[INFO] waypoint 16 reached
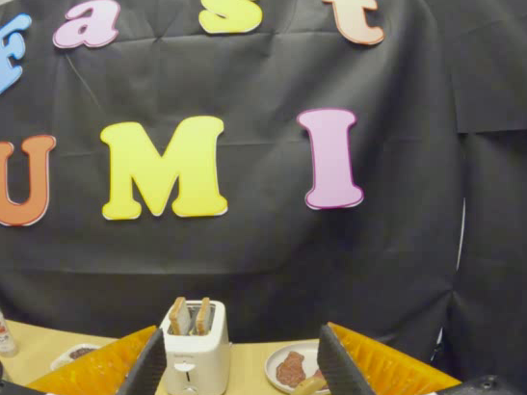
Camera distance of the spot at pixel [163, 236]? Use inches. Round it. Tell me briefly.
Approximately 33 inches.

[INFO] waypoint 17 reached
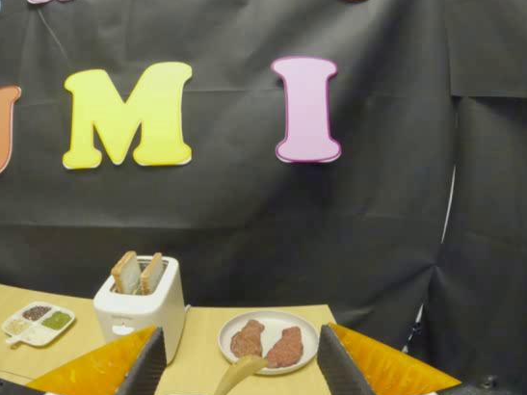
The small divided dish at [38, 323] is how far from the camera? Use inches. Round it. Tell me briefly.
20 inches, roughly.

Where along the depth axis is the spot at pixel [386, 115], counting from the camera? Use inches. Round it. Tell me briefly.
Roughly 32 inches.

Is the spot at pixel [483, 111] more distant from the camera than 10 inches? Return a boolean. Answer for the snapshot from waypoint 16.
True

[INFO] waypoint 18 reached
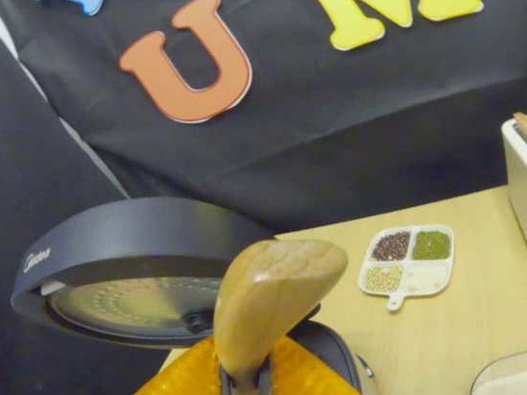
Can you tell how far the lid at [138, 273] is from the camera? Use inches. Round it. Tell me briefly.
The lid at [138, 273] sits about 5 inches away.

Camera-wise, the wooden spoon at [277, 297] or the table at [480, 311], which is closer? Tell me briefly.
It's the wooden spoon.

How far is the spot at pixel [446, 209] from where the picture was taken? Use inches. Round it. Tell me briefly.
Close to 22 inches.

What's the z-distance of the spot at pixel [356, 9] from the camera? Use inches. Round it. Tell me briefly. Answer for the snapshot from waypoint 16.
It's roughly 35 inches from the lens.

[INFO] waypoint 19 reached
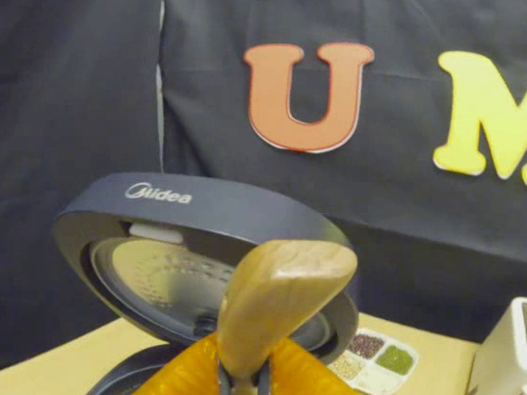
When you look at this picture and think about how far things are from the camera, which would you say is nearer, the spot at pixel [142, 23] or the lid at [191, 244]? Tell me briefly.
I'd say the lid at [191, 244].

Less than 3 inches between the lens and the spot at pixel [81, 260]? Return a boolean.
False

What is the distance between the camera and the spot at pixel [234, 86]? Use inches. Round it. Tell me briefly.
The camera is 28 inches from the spot at pixel [234, 86].

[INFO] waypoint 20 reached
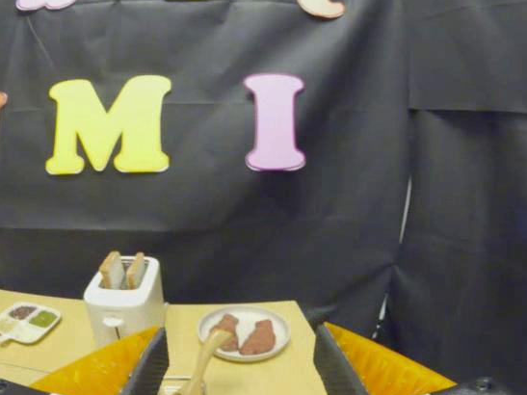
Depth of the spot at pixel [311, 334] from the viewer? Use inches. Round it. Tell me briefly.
I'd estimate 25 inches.

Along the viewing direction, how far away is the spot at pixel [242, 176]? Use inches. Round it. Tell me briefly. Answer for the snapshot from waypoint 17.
Close to 31 inches.

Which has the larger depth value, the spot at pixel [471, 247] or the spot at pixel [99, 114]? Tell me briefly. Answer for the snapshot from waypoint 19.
The farther one is the spot at pixel [99, 114].

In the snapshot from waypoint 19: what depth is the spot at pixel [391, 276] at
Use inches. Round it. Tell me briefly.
Close to 27 inches.

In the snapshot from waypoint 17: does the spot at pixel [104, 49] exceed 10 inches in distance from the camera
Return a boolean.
True

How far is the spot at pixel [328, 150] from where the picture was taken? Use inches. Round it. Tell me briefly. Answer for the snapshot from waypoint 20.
About 36 inches from the camera.

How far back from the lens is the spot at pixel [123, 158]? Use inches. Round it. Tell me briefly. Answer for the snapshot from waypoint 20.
Somewhere near 31 inches.

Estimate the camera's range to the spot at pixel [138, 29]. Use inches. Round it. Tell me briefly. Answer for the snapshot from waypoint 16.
Close to 32 inches.

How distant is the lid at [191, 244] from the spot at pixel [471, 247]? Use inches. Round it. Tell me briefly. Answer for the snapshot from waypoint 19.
Roughly 27 inches in a straight line.

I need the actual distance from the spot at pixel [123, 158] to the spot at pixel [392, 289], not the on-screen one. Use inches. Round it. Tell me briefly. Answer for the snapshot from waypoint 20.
Best guess: 39 inches.

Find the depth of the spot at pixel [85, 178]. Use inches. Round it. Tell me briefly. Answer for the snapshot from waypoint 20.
Around 30 inches.

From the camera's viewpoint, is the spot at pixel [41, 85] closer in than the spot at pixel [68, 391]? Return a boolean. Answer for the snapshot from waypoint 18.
True

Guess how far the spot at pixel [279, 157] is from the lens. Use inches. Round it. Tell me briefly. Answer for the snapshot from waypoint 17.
That's 31 inches.

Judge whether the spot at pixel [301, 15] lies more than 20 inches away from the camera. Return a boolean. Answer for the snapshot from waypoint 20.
True

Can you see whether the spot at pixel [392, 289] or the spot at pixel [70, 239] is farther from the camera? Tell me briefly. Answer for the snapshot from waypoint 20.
The spot at pixel [392, 289] is more distant.

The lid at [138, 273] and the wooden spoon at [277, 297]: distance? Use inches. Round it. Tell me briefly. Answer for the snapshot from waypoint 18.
Somewhere around 3 inches.

